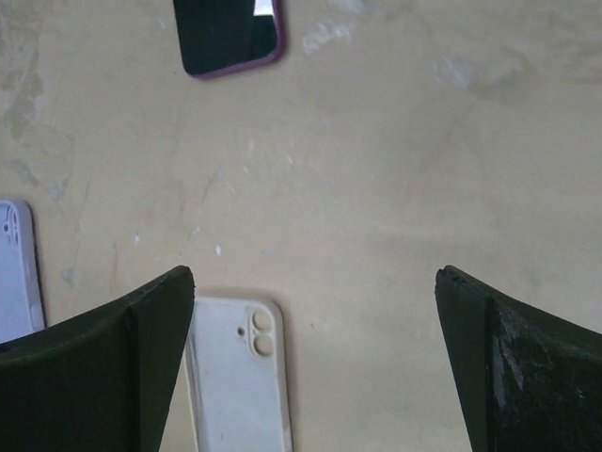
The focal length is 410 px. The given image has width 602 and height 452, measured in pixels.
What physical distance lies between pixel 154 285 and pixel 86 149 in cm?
24.4

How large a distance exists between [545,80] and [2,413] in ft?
0.772

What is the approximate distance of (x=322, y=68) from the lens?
0.239 m

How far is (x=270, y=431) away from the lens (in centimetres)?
28.6

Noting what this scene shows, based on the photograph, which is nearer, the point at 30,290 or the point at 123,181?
the point at 123,181

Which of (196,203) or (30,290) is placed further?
(30,290)

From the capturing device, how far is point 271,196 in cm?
26.2

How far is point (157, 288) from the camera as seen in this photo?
0.119 m

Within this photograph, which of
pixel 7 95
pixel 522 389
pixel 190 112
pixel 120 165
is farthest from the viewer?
pixel 7 95

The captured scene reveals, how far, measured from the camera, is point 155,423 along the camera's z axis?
0.375 feet

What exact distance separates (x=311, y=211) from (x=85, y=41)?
21.2cm

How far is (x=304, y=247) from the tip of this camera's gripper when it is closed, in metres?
0.109

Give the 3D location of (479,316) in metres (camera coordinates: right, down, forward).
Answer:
(0.048, 0.024, 0.107)

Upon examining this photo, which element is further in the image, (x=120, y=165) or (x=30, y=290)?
(x=30, y=290)

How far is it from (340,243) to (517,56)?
0.137 metres

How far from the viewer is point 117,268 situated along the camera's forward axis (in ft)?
1.052

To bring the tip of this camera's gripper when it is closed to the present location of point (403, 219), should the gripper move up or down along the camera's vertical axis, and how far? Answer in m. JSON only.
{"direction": "up", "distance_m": 0.021}

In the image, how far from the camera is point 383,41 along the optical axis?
0.735ft

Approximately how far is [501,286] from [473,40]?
0.130 m

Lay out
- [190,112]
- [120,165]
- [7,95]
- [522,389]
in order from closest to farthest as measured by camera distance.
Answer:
[522,389] → [190,112] → [120,165] → [7,95]

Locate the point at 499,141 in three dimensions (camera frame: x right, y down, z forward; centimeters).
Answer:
(10.3, -4.4, 20.8)

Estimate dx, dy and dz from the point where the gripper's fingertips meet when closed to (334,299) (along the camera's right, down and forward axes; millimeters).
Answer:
(16, 28, 105)

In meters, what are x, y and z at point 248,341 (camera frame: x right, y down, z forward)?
(-0.036, 0.079, 0.281)

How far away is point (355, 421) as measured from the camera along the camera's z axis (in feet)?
0.855

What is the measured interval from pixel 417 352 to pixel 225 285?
13.4cm

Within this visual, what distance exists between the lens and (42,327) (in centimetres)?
35.8

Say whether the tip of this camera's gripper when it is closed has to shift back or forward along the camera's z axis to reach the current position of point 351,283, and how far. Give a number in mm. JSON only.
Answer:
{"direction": "forward", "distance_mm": 100}
